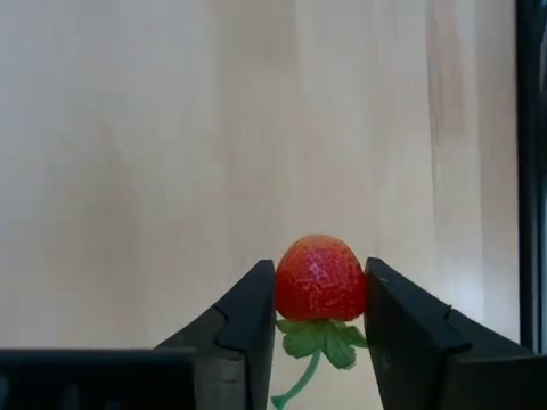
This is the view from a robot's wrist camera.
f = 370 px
depth from camera for the surface at (316, 189)
0.220 meters

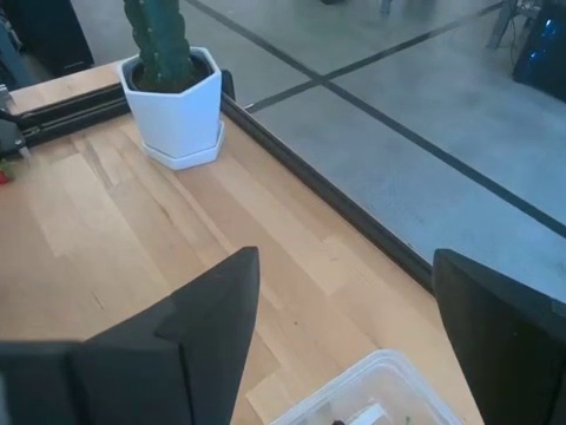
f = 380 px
depth from camera for the surface at (520, 341)
0.064 meters

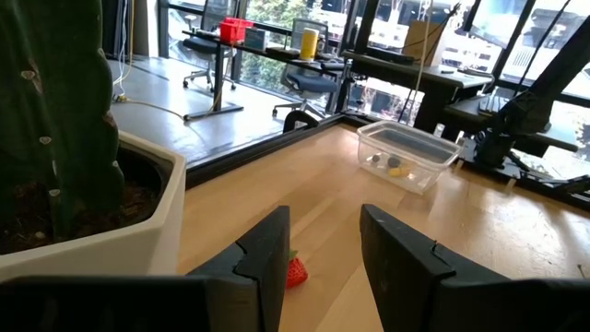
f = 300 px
depth from camera for the surface at (554, 74)
0.559 meters

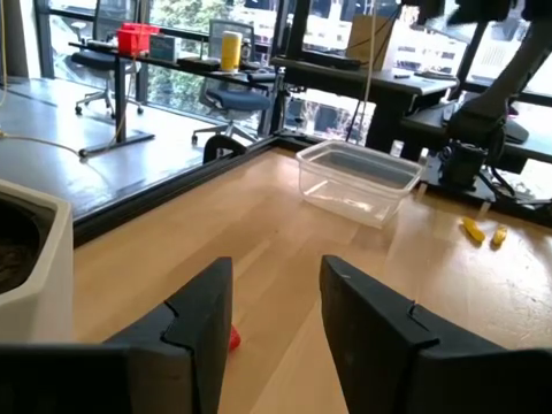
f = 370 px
depth from camera for the surface at (66, 97)
4.157 meters

